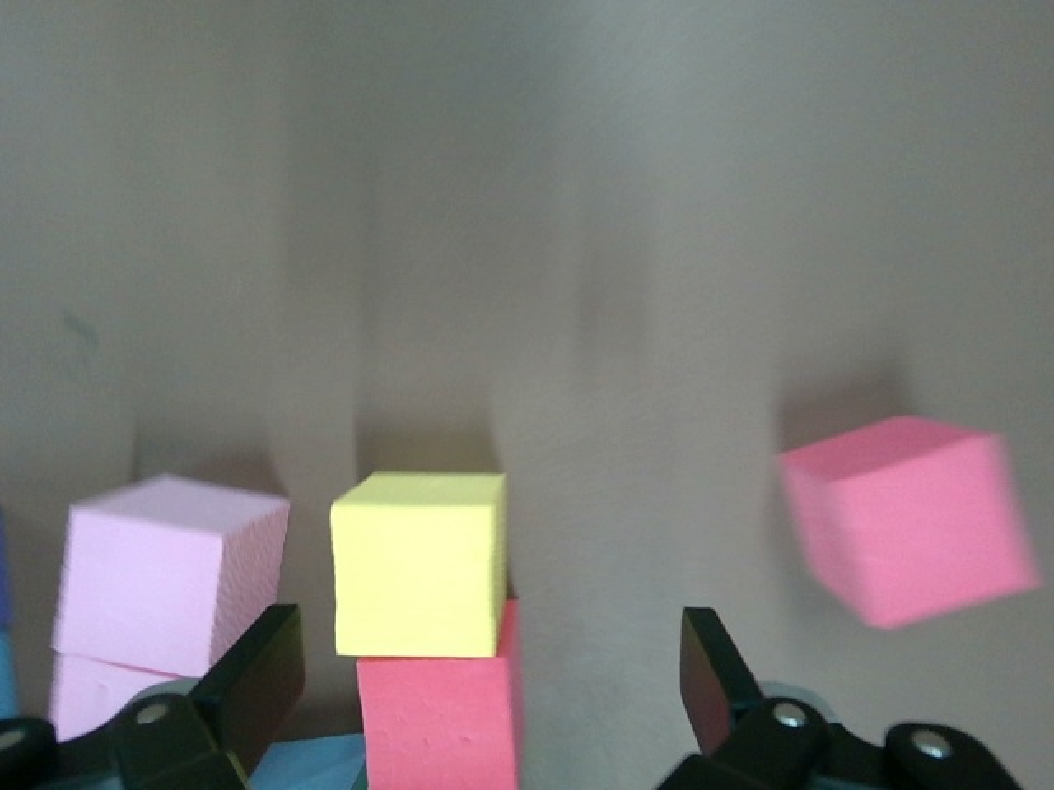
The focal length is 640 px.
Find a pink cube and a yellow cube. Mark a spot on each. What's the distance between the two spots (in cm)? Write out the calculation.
Pink cube: pixel (173, 558), depth: about 24.6 cm
Yellow cube: pixel (419, 539), depth: about 22.5 cm
Difference in the image plane: about 10.0 cm
Depth difference = 24.6 - 22.5 = 2.1 cm
Total distance = sqrt(difference in the image plane^2 + depth difference^2) = sqrt(10.0^2 + 2.1^2) = 10.2 cm
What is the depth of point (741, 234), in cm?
28.4
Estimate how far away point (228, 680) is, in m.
0.117
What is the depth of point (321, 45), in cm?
28.3
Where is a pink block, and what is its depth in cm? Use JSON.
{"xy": [913, 535], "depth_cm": 23.2}
